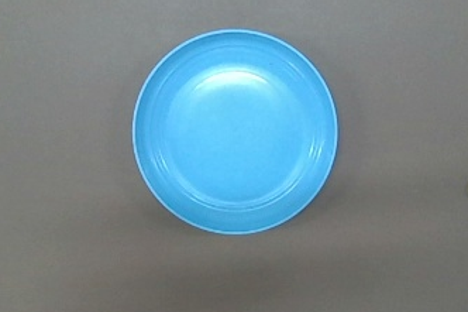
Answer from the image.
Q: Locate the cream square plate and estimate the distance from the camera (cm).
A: not in this picture
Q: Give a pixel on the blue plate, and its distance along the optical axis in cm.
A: <234, 130>, 54.5 cm
